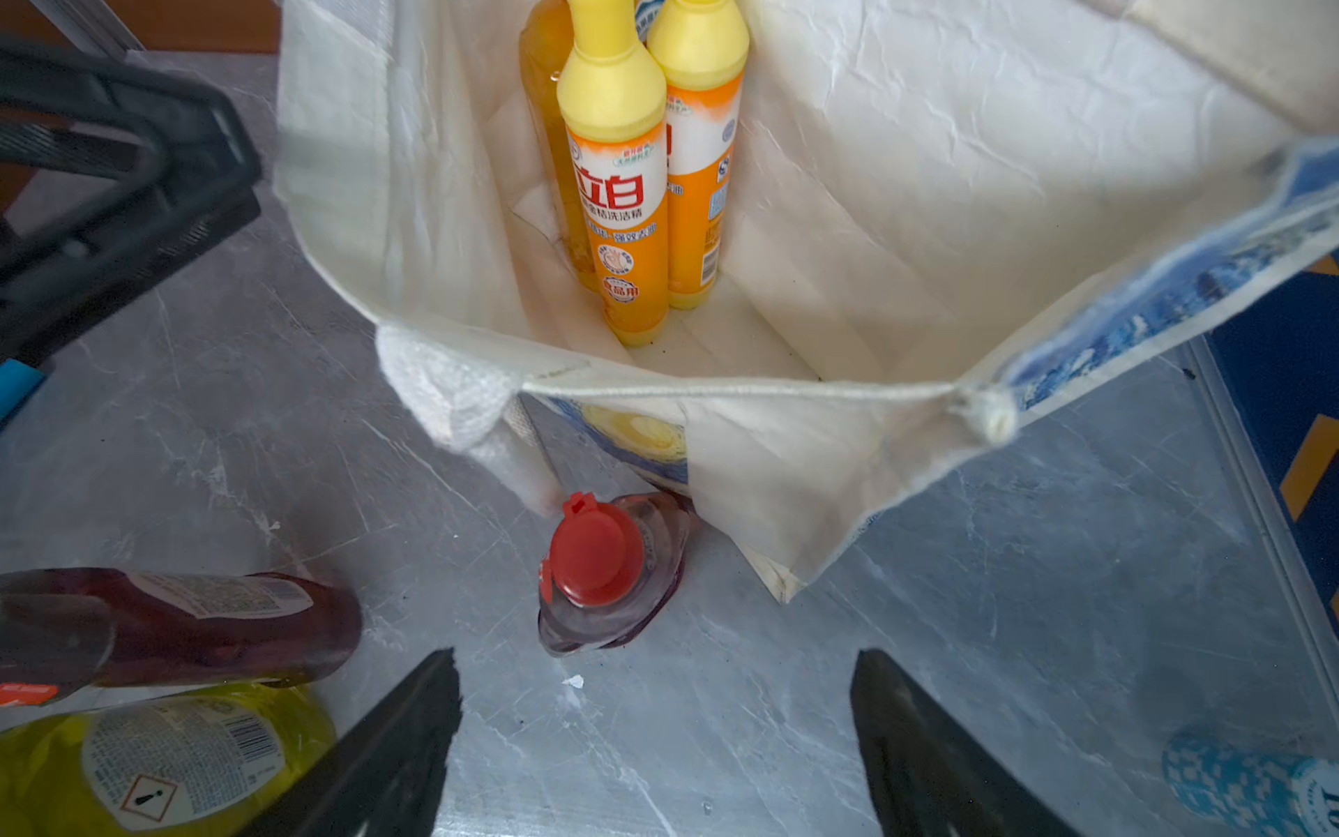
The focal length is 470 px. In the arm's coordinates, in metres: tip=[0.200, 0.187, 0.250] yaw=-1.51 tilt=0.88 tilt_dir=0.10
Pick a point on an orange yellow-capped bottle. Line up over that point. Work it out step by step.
Orange yellow-capped bottle: at (611, 85)
Spot straight below the gripper: (673, 647)
Offset right in the image ≈ -0.024 m
Offset up in the image ≈ 0.220 m
Image right, in the arm's axes = (cos(yaw), sin(yaw)) = (cos(-1.51), sin(-1.51)) = (0.061, -0.998)
Image up, in the arm's axes = (-sin(yaw), cos(yaw)) = (0.998, 0.061)
Move = offset right × image right + offset up × image up = -0.024 × (0.061, -0.998) + 0.220 × (0.998, 0.061) = (0.218, 0.037) m
New position = tip + move = (0.200, 0.187) + (0.218, 0.037) = (0.418, 0.224) m
Distance to move = √(0.218² + 0.037²) = 0.221 m
Already lined up (within 0.02 m)? 0.221 ≥ 0.02, so no
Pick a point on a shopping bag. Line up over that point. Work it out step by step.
Shopping bag: at (1015, 199)
Spot straight below the gripper: (673, 647)
Offset right in the image ≈ 0.128 m
Offset up in the image ≈ 0.141 m
Image right, in the arm's axes = (cos(yaw), sin(yaw)) = (cos(-1.51), sin(-1.51)) = (0.061, -0.998)
Image up, in the arm's axes = (-sin(yaw), cos(yaw)) = (0.998, 0.061)
Move = offset right × image right + offset up × image up = 0.128 × (0.061, -0.998) + 0.141 × (0.998, 0.061) = (0.149, -0.119) m
New position = tip + move = (0.200, 0.187) + (0.149, -0.119) = (0.349, 0.068) m
Distance to move = √(0.149² + (-0.119)²) = 0.191 m
Already lined up (within 0.02 m)? 0.191 ≥ 0.02, so no
